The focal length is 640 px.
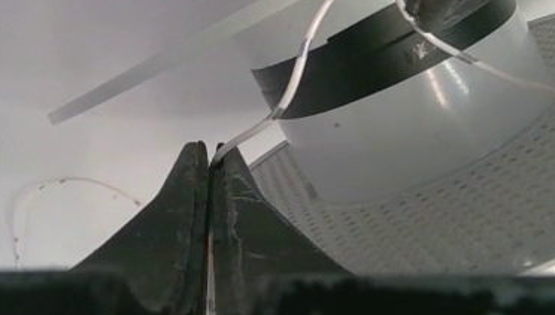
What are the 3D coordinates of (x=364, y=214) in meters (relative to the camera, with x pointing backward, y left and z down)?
(-0.178, -0.023, 0.015)

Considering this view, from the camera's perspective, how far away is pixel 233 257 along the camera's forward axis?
0.09 m

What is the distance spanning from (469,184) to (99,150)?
0.25 metres

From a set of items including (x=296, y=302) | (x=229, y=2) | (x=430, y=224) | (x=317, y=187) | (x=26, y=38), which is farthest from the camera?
(x=26, y=38)

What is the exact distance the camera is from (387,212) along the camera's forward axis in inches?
6.85

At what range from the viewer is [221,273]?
82mm

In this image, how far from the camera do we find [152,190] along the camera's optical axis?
366 millimetres

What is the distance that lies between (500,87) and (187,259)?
0.367ft

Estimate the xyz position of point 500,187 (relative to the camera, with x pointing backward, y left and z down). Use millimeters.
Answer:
(-154, -51, 6)

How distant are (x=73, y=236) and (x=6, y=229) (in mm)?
50

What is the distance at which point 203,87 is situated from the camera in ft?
1.09

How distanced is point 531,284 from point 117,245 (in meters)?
0.06

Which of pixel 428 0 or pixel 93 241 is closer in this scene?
pixel 428 0

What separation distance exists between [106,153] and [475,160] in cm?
24.4

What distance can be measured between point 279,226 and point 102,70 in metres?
0.27

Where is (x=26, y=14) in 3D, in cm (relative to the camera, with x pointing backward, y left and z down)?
(-34.3, 14.1, -8.0)

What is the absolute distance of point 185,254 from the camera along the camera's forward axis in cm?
8.5

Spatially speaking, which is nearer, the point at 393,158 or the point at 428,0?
the point at 428,0

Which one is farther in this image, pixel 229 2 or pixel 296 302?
pixel 229 2

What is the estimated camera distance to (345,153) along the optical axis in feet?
0.59

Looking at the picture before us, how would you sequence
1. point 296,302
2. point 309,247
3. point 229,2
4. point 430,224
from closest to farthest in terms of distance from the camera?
point 296,302, point 309,247, point 430,224, point 229,2

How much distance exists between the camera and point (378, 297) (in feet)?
0.11

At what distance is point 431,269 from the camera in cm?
14.7
